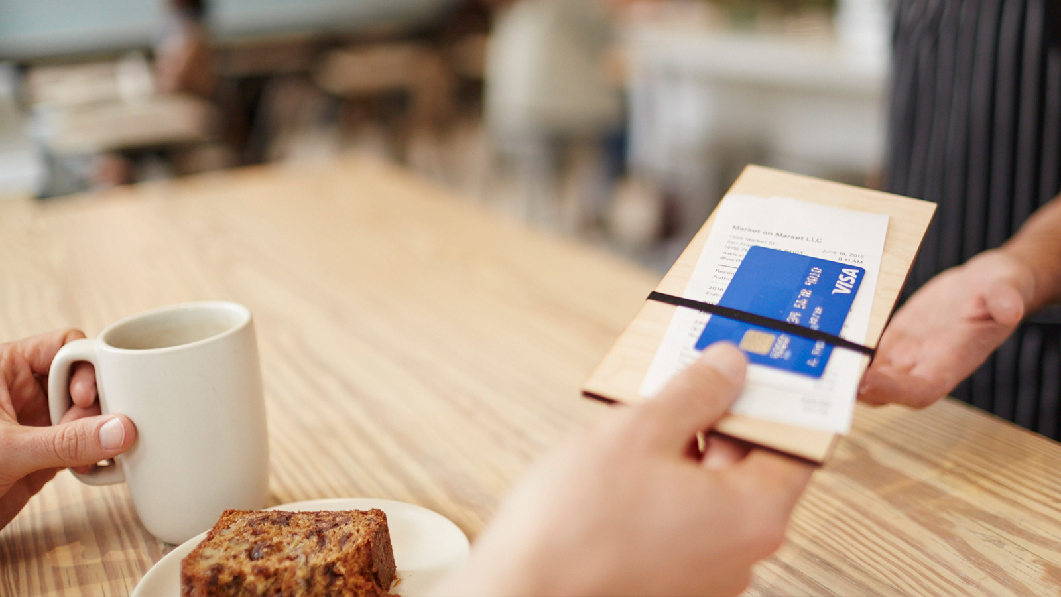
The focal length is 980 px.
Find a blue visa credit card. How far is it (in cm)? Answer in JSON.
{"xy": [788, 304], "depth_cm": 42.1}
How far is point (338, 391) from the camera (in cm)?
66.5
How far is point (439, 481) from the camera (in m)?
0.553
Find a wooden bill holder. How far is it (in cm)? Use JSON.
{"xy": [658, 316], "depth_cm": 43.2}
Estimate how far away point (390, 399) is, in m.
0.653
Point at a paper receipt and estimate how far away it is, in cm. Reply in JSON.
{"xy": [797, 240], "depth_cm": 45.3}
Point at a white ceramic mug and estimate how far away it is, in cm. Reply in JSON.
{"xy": [180, 411], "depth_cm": 45.5}
